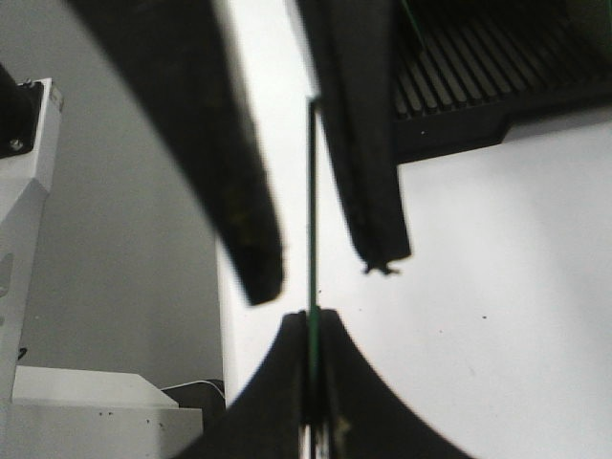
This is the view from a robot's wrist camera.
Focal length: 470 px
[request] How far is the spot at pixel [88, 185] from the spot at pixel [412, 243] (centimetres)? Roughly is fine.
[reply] 131
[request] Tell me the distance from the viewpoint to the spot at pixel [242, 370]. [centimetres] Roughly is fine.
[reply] 26
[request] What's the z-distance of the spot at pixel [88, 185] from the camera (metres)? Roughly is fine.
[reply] 1.40
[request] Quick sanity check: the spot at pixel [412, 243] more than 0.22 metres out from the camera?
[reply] yes
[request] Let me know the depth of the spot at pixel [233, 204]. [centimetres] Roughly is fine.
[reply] 8
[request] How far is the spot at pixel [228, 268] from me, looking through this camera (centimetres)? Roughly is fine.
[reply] 29
